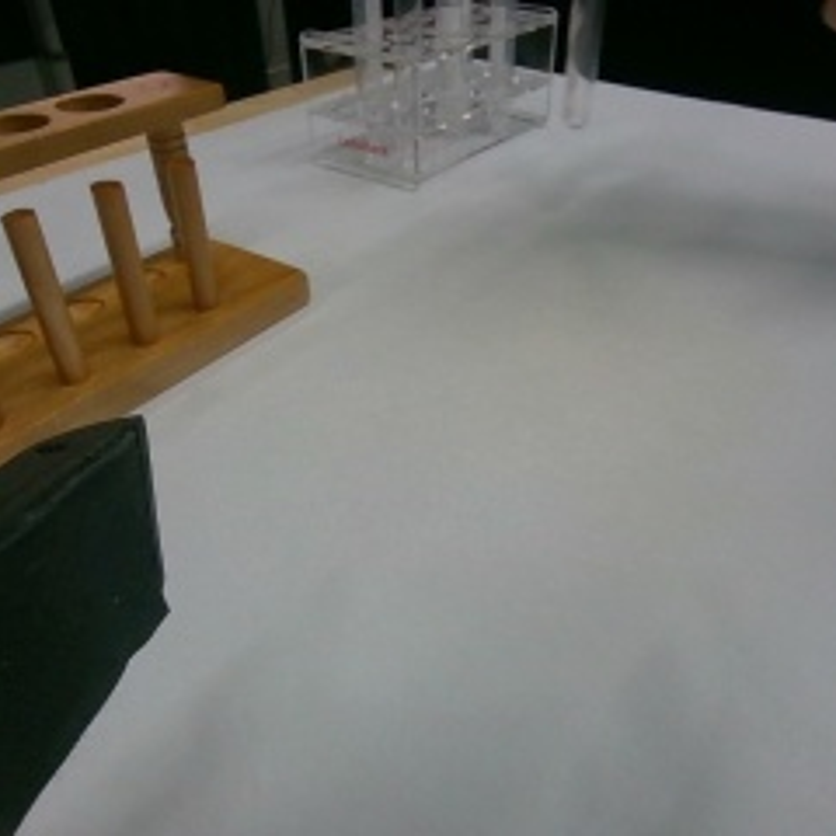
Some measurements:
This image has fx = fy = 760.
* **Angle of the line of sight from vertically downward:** 52°
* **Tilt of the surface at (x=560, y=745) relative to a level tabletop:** 0°
